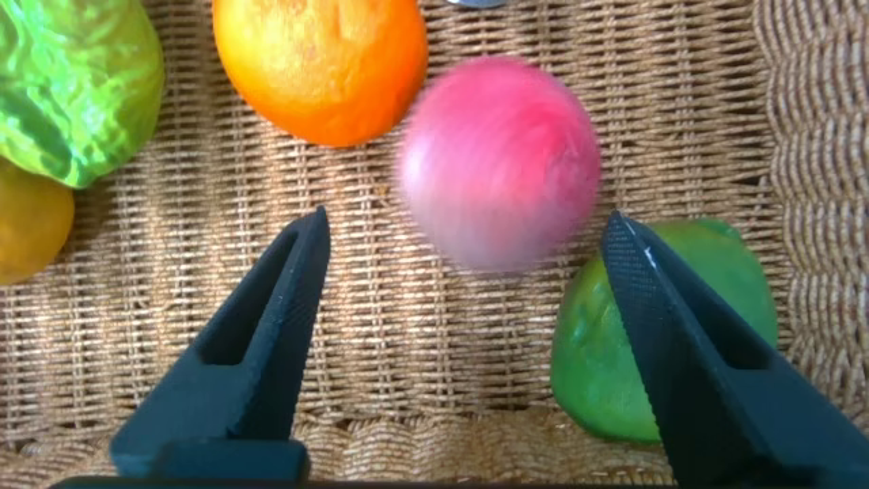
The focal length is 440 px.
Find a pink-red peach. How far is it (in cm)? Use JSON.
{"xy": [501, 160], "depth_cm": 13.5}
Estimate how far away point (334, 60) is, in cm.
13.3
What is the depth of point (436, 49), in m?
0.20
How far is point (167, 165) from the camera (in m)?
0.20
